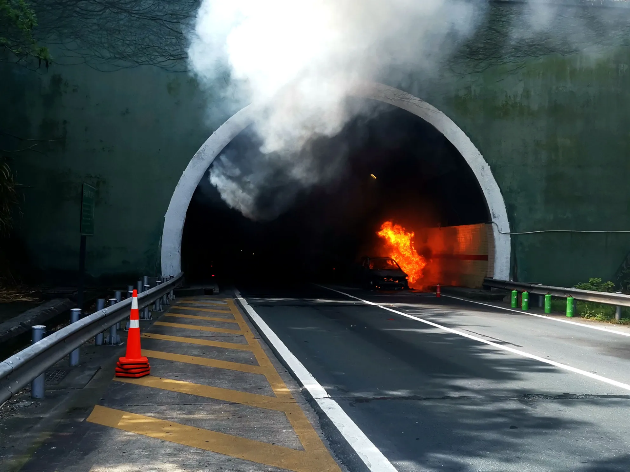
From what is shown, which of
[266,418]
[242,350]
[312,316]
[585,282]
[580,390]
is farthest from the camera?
[585,282]

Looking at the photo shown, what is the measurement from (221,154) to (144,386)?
17100mm

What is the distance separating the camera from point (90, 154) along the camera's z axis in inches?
670

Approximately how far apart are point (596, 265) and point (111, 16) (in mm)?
16376

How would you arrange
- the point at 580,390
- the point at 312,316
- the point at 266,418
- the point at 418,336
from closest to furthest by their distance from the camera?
the point at 266,418, the point at 580,390, the point at 418,336, the point at 312,316

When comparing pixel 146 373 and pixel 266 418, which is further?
pixel 146 373

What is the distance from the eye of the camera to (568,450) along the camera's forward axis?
436 centimetres

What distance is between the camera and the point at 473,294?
18.0 meters

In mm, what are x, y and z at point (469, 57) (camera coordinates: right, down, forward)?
(4900, -5669, 18953)

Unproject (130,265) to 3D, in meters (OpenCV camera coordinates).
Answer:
(-5.28, 0.83, 17.12)

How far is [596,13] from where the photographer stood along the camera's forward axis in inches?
742

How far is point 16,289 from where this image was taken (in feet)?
48.6

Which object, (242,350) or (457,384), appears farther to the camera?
(242,350)

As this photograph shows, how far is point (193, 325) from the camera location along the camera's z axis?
424 inches

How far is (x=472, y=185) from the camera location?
19.5 meters

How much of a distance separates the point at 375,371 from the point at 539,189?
13.8 metres

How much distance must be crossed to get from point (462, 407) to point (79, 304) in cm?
613

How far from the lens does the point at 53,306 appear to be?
37.2 ft

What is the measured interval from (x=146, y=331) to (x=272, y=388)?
173 inches

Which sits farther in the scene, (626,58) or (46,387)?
(626,58)

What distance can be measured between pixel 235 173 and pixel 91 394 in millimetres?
17960

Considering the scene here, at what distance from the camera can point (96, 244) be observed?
17.0 m

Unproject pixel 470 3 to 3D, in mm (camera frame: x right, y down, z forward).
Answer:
(4708, -7060, 18172)
